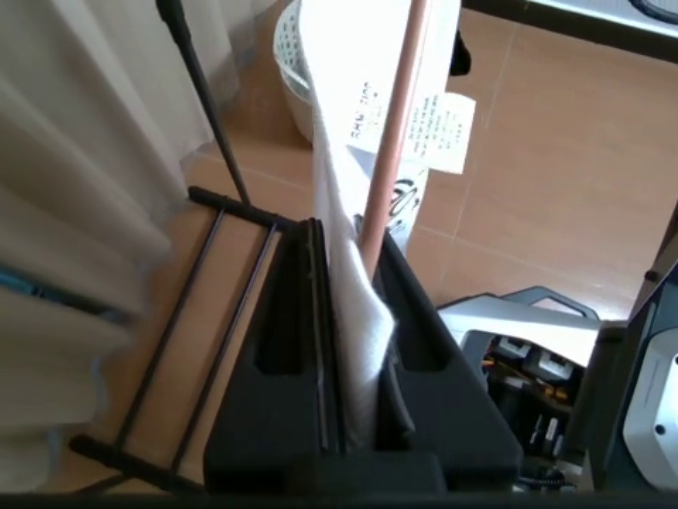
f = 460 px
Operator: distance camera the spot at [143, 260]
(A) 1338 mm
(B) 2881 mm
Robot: (A) 1338 mm
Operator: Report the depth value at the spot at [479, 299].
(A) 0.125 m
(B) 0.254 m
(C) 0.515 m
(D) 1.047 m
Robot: (D) 1.047 m
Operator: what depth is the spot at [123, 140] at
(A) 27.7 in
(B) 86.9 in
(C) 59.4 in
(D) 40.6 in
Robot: (D) 40.6 in
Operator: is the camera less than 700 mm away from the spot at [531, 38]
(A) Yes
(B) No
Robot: (B) No
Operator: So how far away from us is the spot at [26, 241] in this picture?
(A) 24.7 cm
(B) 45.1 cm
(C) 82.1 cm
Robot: (C) 82.1 cm
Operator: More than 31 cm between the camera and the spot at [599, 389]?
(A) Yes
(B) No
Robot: (A) Yes
